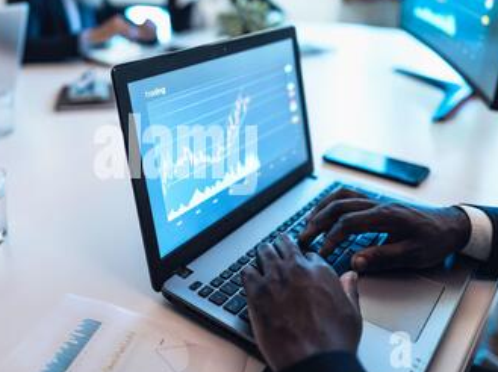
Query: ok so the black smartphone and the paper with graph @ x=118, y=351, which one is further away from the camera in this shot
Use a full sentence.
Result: Comparing the paper with graph @ x=118, y=351 and the black smartphone, the more distant object is the black smartphone.
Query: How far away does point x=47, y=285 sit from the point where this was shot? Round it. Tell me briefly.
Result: Point x=47, y=285 is at a depth of 75 cm.
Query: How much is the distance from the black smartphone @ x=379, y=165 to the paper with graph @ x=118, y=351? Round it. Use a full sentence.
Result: The segment joining the black smartphone @ x=379, y=165 and the paper with graph @ x=118, y=351 has a length of 55 cm.
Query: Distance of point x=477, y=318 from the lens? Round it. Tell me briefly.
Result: The photo places point x=477, y=318 at a depth of 71 cm.
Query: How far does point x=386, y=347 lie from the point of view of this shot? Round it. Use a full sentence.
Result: From where the picture was taken, point x=386, y=347 is about 65 cm away.
